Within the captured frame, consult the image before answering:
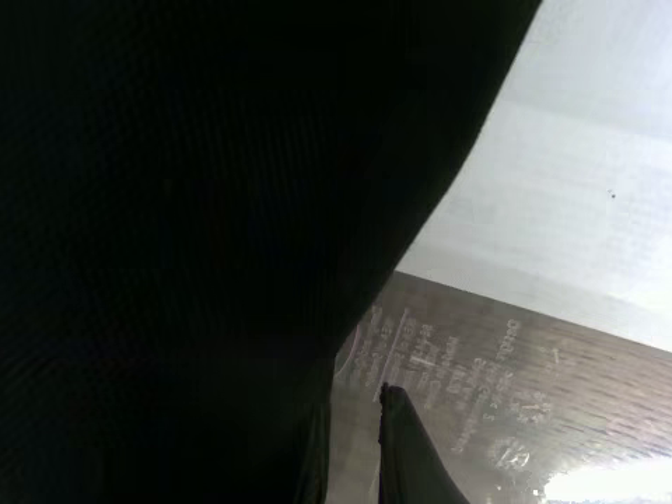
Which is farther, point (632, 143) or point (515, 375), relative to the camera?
point (515, 375)

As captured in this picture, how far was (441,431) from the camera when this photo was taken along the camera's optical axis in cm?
13.2

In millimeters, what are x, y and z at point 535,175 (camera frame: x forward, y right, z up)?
(103, 45, 17)

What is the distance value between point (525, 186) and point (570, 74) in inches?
0.97

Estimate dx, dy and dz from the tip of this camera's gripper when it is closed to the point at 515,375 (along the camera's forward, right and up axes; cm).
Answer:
(2.6, 4.9, 0.1)

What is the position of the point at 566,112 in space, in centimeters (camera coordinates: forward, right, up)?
(9.7, 4.9, 3.0)

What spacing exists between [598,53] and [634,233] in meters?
0.04

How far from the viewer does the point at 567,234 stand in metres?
0.11

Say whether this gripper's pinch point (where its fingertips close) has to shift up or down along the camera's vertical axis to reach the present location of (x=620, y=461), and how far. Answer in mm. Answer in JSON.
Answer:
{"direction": "down", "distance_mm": 22}

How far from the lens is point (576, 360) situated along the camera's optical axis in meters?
0.12

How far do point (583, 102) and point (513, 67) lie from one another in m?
0.02

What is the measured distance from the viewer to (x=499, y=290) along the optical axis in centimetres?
11.4

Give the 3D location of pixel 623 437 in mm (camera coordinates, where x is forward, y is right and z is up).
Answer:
(120, 76, -49)

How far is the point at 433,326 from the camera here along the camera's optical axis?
12.2 cm

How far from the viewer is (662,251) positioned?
102mm

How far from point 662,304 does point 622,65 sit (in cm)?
5.6

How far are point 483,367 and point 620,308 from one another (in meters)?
0.04

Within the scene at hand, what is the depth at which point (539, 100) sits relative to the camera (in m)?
0.10

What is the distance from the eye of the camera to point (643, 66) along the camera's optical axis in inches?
3.60

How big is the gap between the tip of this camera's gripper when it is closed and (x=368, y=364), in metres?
0.04

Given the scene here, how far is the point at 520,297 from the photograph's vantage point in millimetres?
113

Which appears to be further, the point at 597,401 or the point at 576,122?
the point at 597,401

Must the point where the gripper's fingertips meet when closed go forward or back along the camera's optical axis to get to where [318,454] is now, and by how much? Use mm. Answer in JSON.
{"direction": "back", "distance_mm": 26}
